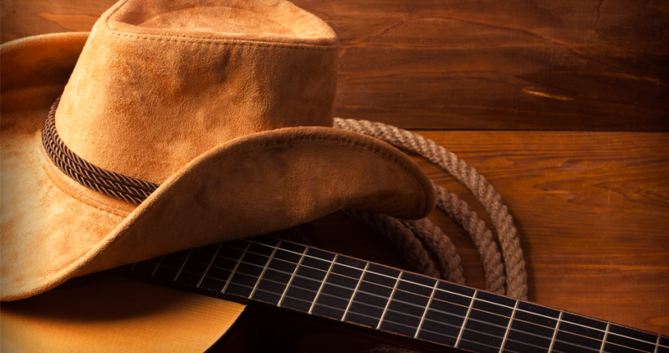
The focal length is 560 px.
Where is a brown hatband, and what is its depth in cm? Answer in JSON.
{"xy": [89, 170], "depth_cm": 26.9}
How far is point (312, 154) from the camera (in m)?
0.273
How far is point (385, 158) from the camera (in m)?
0.284
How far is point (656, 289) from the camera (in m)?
0.374
